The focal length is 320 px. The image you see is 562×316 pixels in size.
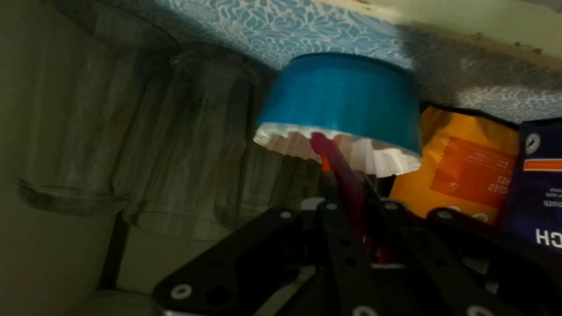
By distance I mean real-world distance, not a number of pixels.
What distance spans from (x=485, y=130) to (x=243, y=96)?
184mm

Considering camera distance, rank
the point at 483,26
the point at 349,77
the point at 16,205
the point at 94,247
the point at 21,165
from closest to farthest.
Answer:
the point at 483,26, the point at 349,77, the point at 21,165, the point at 16,205, the point at 94,247

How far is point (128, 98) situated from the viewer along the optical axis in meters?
0.25

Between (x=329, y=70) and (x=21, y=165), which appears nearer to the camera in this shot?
(x=329, y=70)

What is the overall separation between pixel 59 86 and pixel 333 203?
8.01 inches

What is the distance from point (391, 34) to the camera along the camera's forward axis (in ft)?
0.52

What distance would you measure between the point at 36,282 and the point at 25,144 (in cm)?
15.1

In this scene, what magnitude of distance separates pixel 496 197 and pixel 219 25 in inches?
9.55

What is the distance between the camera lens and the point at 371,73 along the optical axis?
0.618 ft

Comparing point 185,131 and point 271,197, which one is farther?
point 271,197

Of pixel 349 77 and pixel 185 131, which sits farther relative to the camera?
pixel 185 131

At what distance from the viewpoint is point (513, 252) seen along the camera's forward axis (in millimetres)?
99

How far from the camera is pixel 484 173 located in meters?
0.25

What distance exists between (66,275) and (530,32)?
0.43 metres

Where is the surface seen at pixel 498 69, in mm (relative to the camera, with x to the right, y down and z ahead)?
(113, -47, 169)

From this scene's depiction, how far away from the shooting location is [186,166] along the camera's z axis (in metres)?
0.26

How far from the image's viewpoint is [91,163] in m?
0.23

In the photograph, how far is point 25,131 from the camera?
211mm

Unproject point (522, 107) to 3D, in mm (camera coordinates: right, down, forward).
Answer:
(161, -35, 217)

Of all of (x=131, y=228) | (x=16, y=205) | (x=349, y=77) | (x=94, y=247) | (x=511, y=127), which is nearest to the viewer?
(x=349, y=77)

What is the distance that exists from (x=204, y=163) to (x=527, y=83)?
21.7cm

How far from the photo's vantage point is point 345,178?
0.509ft

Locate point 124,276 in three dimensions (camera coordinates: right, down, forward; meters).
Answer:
(-0.213, 0.157, 0.431)
